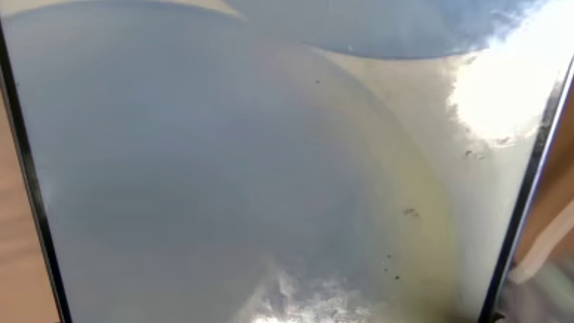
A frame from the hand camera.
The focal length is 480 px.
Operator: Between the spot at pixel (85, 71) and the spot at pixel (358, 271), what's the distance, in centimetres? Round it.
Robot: approx 5 centimetres
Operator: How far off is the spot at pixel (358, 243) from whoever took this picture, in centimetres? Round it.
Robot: Estimated at 8 centimetres.
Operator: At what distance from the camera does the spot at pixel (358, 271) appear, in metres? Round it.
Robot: Estimated at 0.08 metres.
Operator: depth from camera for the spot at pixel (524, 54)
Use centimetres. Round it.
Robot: Looks like 7 centimetres.
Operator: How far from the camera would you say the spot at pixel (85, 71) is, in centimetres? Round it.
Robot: About 7 centimetres.
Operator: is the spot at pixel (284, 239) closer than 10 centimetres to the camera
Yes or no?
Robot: Yes
